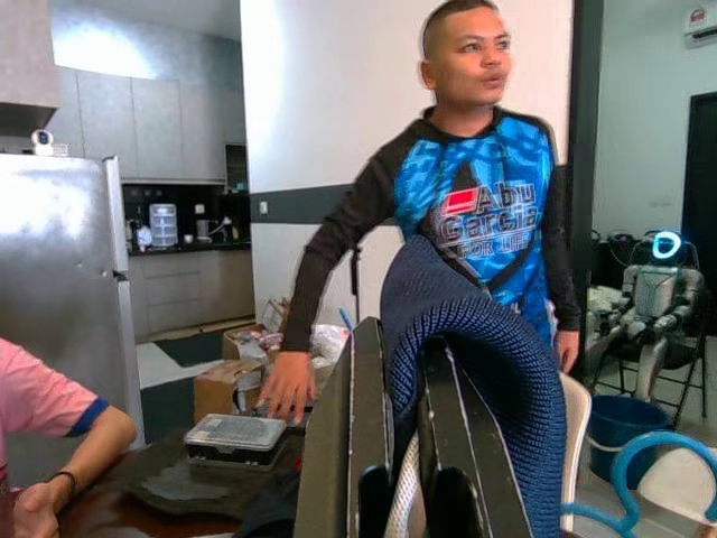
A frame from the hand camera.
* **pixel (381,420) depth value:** 7.1 cm
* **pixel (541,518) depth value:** 8.7 cm
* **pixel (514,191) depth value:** 94.0 cm
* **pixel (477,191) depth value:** 93.4 cm
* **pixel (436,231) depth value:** 95.7 cm
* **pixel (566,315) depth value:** 106.8 cm
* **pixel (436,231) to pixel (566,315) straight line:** 39.2 cm
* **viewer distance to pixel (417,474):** 7.4 cm
